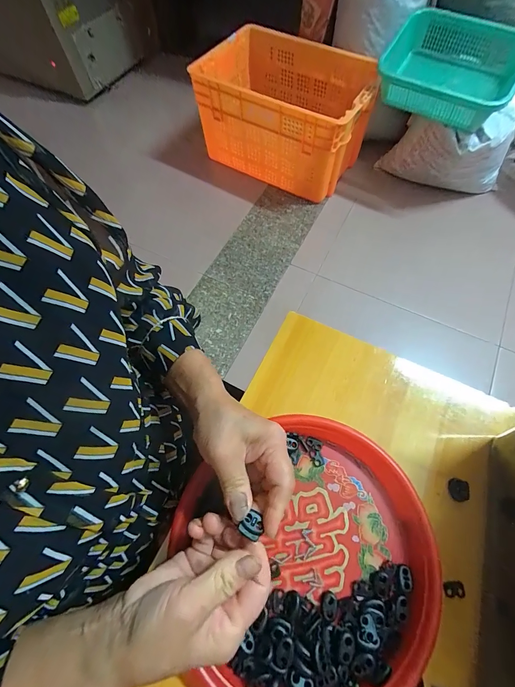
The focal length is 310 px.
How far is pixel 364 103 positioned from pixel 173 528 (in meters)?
1.25

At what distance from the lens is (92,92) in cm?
147.7

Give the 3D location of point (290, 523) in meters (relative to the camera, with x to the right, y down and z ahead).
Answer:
(0.033, 0.179, 0.306)

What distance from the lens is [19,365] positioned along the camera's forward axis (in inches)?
7.15

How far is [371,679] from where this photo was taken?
24.4 cm

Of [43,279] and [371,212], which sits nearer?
[43,279]

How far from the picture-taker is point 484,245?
3.986 feet

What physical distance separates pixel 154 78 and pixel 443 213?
4.854 feet

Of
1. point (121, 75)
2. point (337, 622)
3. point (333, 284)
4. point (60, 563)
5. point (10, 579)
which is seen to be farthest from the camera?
point (121, 75)

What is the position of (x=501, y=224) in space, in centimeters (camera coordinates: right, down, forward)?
(94.5, -46.2, 115.5)

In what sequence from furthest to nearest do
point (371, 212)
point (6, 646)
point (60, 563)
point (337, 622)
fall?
1. point (371, 212)
2. point (337, 622)
3. point (6, 646)
4. point (60, 563)

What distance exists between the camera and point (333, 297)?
107.0cm

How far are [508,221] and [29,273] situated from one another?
4.932ft

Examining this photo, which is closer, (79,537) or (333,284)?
(79,537)

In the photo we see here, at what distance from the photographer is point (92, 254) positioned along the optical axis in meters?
0.22

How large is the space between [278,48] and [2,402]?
4.807 feet

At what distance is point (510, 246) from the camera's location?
1176 mm

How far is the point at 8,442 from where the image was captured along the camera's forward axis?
187 mm

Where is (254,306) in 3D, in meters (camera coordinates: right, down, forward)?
(-0.007, -0.123, 1.013)

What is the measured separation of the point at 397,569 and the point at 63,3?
2.06m

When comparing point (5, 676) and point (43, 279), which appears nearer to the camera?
point (43, 279)

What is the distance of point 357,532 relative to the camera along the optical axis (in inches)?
11.86

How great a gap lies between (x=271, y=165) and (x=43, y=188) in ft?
3.71
